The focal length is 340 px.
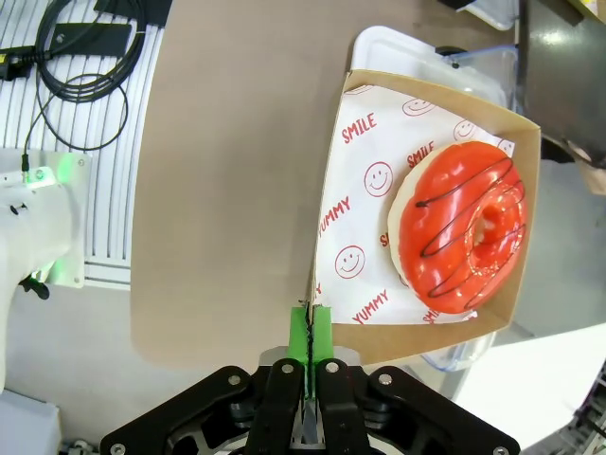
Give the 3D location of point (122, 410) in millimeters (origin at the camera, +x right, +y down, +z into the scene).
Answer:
(-898, 876, 1377)

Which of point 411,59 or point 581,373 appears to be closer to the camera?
point 411,59

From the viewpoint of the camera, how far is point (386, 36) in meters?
0.413

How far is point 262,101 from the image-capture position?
0.420 m

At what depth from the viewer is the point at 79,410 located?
130.9 cm

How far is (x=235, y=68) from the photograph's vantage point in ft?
1.308

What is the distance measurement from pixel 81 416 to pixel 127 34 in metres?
1.758

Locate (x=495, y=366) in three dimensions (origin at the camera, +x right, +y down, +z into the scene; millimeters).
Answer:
(492, 338, 737)

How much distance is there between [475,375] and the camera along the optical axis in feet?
2.354

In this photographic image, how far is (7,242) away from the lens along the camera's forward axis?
300mm

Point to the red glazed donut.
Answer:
[467,235]

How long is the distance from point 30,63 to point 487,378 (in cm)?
120.8

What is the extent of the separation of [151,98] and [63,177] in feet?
0.807

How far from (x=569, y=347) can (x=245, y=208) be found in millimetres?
1176

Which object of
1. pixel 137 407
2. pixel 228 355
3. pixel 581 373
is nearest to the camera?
pixel 228 355

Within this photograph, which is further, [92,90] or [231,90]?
[92,90]

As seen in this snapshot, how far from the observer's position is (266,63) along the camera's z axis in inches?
16.03

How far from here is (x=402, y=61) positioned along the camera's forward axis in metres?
0.443
